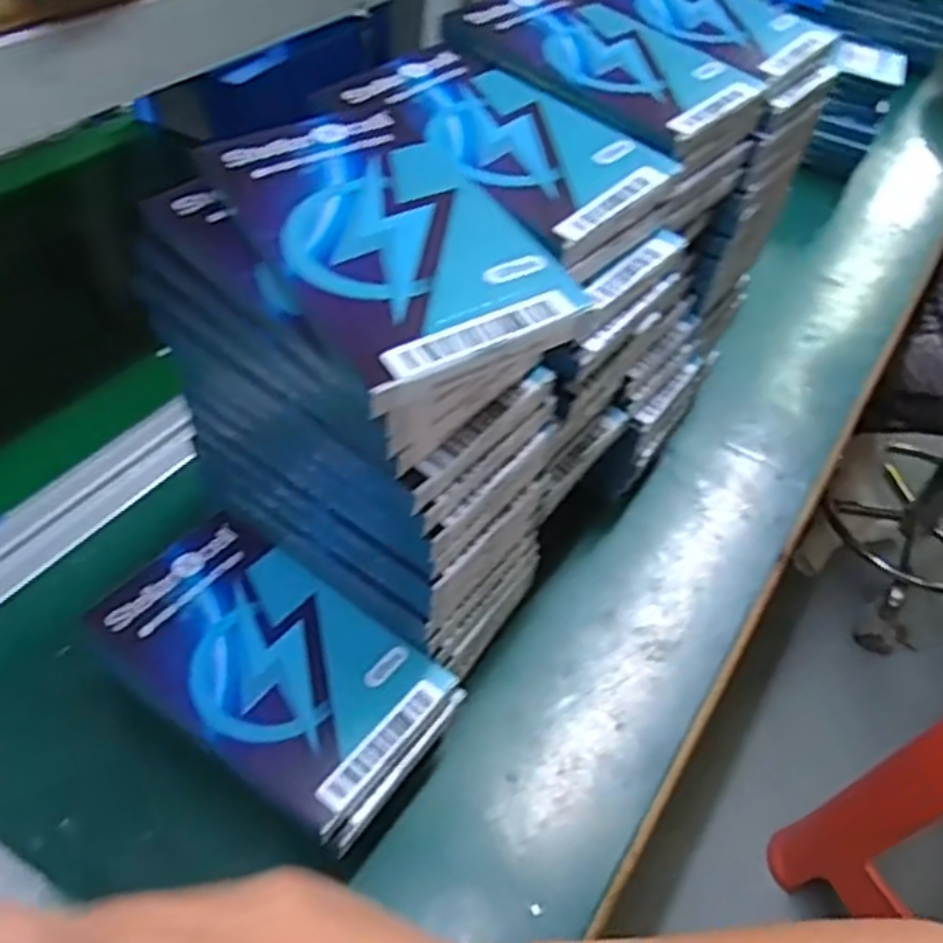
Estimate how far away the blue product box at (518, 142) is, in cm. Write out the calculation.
Edges: (386, 64), (651, 232)
True size ≈ 12.7 cm
Apparent size = sqrt((651 - 386)^2 + (232 - 64)^2) = 314 px
Focal length ≈ 860 px
Distance from the camera = focal length * true size / apparent size = 860 * 12.7 / 314 = 34.8 cm
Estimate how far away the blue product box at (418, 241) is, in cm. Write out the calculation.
Edges: (199, 152), (587, 312)
True size ≈ 13.7 cm
Apparent size = sqrt((587 - 199)^2 + (312 - 152)^2) = 420 px
Distance from the camera = focal length * true size / apparent size = 860 * 13.7 / 420 = 28.1 cm
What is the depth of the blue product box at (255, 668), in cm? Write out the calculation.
Edges: (144, 567), (406, 779)
True size ≈ 13.5 cm
Apparent size = sqrt((406 - 144)^2 + (779 - 567)^2) = 337 px
Distance from the camera = focal length * true size / apparent size = 860 * 13.5 / 337 = 34.5 cm
